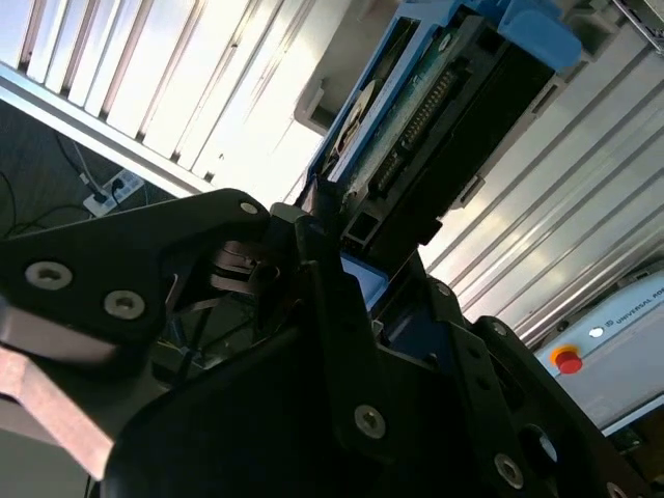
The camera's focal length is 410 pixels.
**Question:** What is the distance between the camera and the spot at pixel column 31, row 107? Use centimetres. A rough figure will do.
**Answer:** roughly 41cm

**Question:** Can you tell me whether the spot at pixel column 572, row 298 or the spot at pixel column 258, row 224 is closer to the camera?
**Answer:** the spot at pixel column 258, row 224

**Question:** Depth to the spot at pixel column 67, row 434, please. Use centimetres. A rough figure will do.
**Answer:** roughly 7cm

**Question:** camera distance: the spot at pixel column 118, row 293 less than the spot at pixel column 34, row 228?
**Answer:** yes

